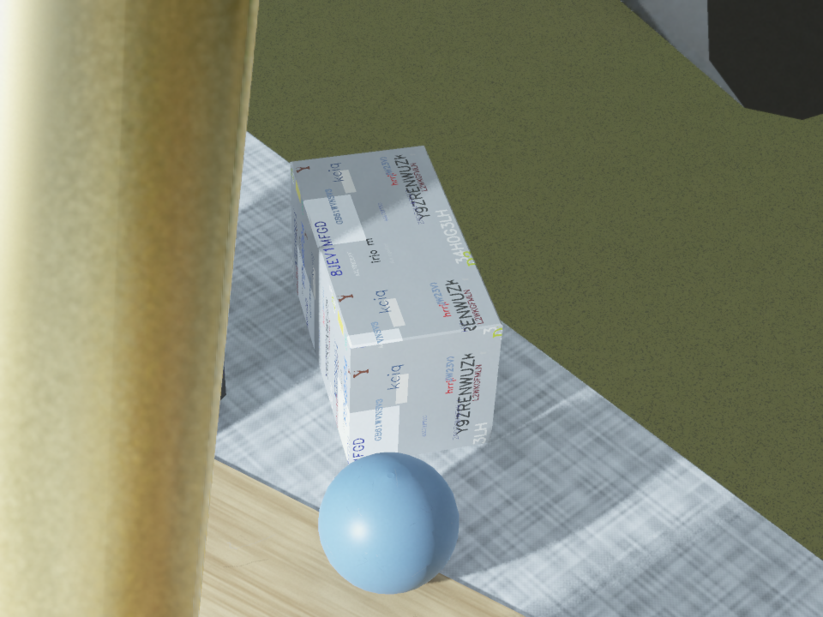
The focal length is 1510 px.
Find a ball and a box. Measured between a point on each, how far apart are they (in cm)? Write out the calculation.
Ball: pixel (388, 523), depth ≈ 58.0 cm
Box: pixel (393, 303), depth ≈ 64.1 cm
Offset in the image plane ≈ 8.5 cm
Depth offset = 64.1 − 58.0 = 6.1 cm
Straight-line distance = √(offset in the image plane² + depth offset²) = √(8.5² + 6.1²) = 10.5 cm
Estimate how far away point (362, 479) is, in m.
0.590
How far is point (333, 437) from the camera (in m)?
0.682
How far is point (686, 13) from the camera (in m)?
0.271
